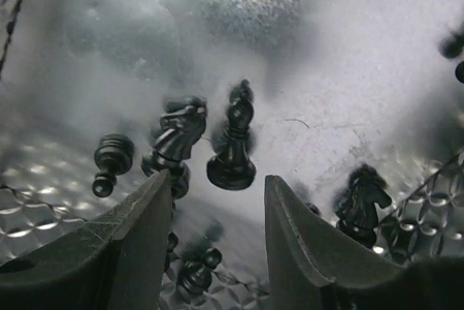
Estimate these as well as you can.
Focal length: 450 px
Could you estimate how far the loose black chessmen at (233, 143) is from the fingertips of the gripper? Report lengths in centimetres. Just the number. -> 2.5
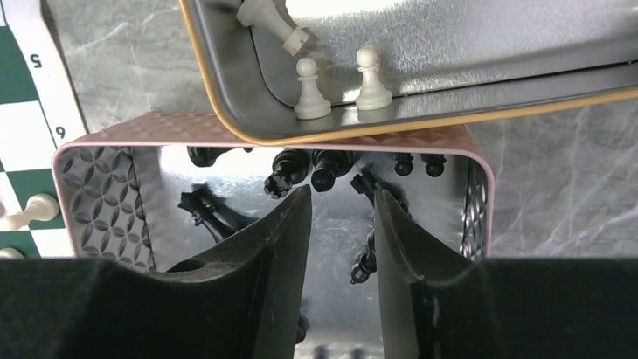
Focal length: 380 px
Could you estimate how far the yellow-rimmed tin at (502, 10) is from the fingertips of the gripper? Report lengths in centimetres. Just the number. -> 10.0
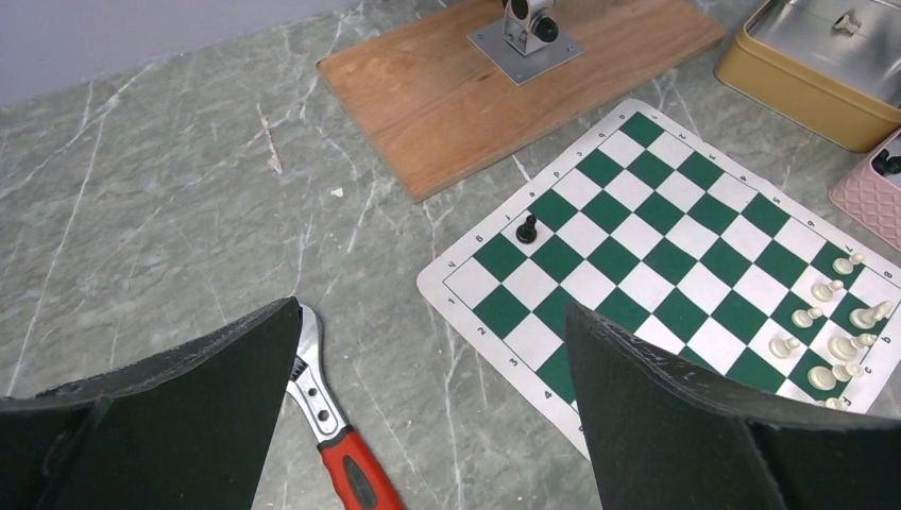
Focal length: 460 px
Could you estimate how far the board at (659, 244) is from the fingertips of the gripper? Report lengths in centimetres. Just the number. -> 34.7
